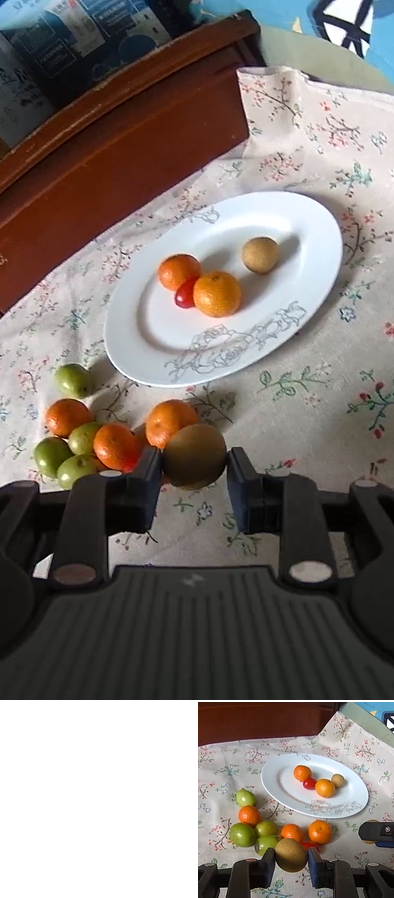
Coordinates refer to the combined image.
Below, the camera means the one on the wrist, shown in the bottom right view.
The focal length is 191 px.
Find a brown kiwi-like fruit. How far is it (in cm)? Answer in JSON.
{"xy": [291, 854], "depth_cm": 13.9}
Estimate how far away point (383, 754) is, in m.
0.387
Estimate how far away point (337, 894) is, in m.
0.070
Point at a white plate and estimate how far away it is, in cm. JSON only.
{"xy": [354, 806], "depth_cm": 31.3}
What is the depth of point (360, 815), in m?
0.314
